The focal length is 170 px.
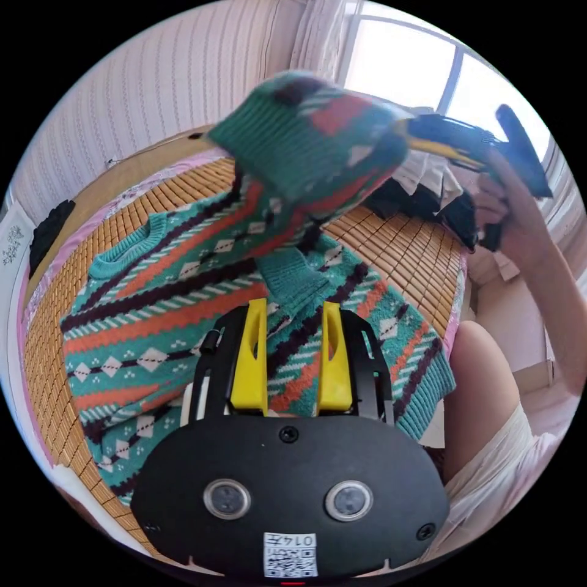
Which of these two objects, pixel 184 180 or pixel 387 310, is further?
pixel 184 180

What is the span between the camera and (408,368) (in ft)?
0.69

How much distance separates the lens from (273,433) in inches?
1.80

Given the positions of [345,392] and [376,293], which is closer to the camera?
[345,392]

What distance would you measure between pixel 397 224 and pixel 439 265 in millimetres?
159

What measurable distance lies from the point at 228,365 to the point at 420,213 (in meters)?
0.57

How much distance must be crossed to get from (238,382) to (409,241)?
478mm

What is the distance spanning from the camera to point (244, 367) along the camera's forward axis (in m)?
0.07

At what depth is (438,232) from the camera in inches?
16.89

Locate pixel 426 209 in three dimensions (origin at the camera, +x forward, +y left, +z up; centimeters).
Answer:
(36.4, -36.6, 25.2)

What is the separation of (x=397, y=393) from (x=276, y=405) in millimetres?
162

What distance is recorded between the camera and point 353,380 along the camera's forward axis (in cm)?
6.9

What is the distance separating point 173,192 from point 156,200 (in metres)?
0.05

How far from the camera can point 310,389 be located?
0.615 ft

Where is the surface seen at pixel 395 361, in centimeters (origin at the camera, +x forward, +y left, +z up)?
(21.3, -14.1, -8.8)

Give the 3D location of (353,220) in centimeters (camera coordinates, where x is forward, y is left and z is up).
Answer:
(37.4, -13.5, 18.7)

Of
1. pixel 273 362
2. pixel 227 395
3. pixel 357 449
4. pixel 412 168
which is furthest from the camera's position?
pixel 412 168

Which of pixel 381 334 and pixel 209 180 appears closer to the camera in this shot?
pixel 381 334

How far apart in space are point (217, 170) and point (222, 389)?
60.9cm

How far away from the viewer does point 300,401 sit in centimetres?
18.1

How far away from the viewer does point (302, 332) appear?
0.719ft

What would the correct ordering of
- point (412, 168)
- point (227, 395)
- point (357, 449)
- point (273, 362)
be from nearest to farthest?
1. point (357, 449)
2. point (227, 395)
3. point (273, 362)
4. point (412, 168)

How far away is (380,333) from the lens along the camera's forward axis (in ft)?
0.76
